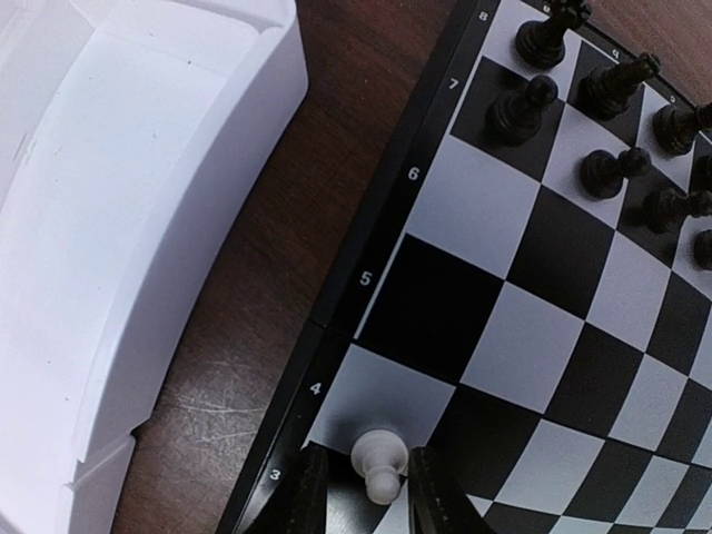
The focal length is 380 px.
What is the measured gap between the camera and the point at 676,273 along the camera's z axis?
10.4cm

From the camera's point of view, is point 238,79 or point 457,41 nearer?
point 238,79

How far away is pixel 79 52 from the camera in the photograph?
10.9cm

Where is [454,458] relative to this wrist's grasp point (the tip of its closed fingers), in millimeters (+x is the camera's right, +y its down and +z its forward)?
(26, 4, 9)

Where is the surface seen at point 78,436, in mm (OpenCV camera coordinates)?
(-74, 45, 72)

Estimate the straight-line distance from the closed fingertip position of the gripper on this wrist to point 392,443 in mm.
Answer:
9

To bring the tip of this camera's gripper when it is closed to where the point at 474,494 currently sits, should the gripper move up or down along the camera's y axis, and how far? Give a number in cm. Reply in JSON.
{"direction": "down", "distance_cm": 1.8}

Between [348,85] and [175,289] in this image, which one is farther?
[348,85]

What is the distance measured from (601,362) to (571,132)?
2.93 inches

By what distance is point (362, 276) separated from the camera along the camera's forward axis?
101 millimetres

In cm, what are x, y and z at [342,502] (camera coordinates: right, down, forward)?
(-0.6, 7.2, 9.9)

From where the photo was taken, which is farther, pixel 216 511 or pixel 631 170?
pixel 216 511

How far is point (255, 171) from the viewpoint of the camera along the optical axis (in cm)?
10.9

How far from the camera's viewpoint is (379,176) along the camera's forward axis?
4.04 inches

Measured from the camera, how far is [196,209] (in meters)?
0.084

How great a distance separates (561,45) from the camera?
9.5cm

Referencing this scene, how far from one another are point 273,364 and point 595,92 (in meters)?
0.139

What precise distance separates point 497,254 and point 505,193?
0.059ft

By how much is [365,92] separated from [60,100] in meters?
0.125

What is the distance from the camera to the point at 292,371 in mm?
101

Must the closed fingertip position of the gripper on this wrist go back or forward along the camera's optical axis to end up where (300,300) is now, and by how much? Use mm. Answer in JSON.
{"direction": "forward", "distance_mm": 24}

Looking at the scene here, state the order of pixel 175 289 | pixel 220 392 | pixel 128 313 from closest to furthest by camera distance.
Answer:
1. pixel 128 313
2. pixel 175 289
3. pixel 220 392

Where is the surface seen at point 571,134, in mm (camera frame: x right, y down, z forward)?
(67, -42, 103)

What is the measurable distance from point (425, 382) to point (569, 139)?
87 mm

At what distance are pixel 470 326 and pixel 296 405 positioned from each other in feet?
0.175

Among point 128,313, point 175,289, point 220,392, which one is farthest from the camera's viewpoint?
point 220,392

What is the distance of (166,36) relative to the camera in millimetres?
98
